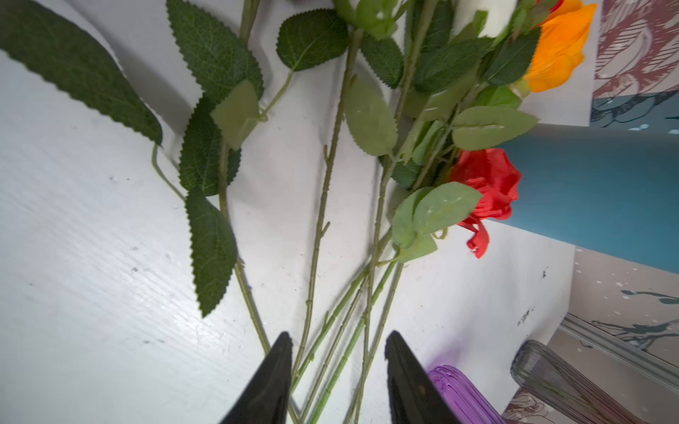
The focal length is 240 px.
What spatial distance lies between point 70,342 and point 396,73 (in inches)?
9.20

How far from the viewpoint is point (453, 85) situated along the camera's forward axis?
0.159m

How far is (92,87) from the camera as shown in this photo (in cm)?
8.3

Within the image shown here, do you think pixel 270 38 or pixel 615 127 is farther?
pixel 615 127

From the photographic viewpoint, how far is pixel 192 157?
0.116 m

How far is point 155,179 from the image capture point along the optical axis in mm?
119

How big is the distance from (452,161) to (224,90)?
17.8cm

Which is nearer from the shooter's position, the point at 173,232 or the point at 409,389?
the point at 409,389

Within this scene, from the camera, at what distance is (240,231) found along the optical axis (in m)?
0.147

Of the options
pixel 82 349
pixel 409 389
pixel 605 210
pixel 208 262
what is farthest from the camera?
pixel 605 210

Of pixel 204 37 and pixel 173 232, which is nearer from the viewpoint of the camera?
pixel 204 37

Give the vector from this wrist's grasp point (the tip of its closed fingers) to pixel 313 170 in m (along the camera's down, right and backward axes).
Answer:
(-0.074, -0.016, -0.068)

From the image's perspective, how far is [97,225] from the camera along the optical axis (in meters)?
0.112

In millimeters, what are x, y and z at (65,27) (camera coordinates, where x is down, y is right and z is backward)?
(-58, -94, -82)

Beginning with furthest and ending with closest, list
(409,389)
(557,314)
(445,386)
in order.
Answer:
(557,314) → (445,386) → (409,389)

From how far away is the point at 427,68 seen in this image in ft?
0.536

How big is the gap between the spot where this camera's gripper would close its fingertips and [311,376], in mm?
152

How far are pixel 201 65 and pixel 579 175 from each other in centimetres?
25.1

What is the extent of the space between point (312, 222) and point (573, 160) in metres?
0.202

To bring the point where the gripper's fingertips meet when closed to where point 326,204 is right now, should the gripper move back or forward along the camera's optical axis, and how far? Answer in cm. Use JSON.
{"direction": "forward", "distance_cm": 8.0}

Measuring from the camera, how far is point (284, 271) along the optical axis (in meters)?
0.171

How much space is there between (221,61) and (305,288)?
146mm

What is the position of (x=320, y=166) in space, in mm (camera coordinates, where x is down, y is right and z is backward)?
(-26, -12, -164)

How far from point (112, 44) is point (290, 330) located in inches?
7.37

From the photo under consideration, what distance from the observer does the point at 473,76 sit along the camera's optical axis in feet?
0.538

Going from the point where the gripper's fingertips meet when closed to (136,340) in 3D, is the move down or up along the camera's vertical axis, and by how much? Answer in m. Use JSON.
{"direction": "down", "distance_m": 0.019}

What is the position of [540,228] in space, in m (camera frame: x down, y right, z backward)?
(0.019, 0.181, -0.213)
